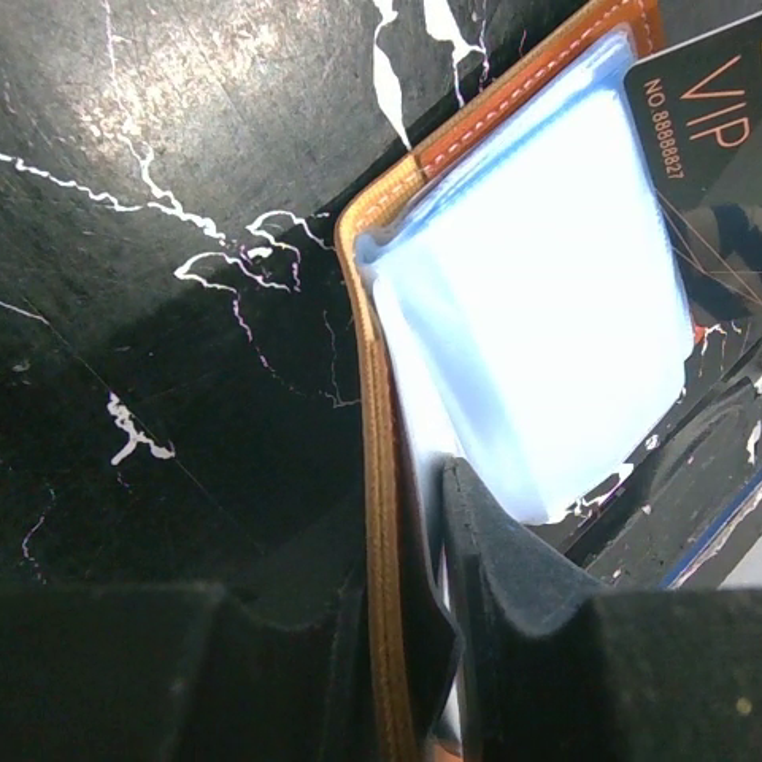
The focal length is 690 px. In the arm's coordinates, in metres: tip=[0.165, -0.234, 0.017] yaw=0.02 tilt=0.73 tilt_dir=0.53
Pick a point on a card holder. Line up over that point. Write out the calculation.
Card holder: at (405, 611)
Spot straight below the gripper: (403, 457)
Error right in the picture: about -0.035 m
Error up in the picture: about 0.019 m, ignoring height (the point only appears below the landing spot because of the viewpoint)
Picture right, in the arm's axes = (cos(yaw), sin(yaw)) = (cos(0.02), sin(0.02)) = (1.000, 0.020)
Picture up, in the arm's axes = (-sin(yaw), cos(yaw)) = (-0.020, 1.000)
Move = error right * picture right + error up * picture up = -0.035 * (1.000, 0.020) + 0.019 * (-0.020, 1.000) = (-0.035, 0.018) m
New position = tip + move = (0.165, -0.234) + (-0.035, 0.018) = (0.130, -0.216) m
Distance to move = sqrt((-0.035)^2 + 0.018^2) = 0.039 m
Lined up before the move (within 0.02 m)? 0.039 >= 0.02, so no
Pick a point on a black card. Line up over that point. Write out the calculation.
Black card: at (761, 99)
Spot straight below the gripper: (403, 457)
Error right in the picture: about 0.060 m
Error up in the picture: about 0.073 m
Picture right, in the arm's axes = (cos(yaw), sin(yaw)) = (cos(0.02), sin(0.02)) = (1.000, 0.020)
Picture up, in the arm's axes = (-sin(yaw), cos(yaw)) = (-0.020, 1.000)
Move = error right * picture right + error up * picture up = 0.060 * (1.000, 0.020) + 0.073 * (-0.020, 1.000) = (0.059, 0.074) m
New position = tip + move = (0.165, -0.234) + (0.059, 0.074) = (0.224, -0.160) m
Distance to move = sqrt(0.059^2 + 0.074^2) = 0.095 m
Lined up before the move (within 0.02 m)? 0.095 >= 0.02, so no
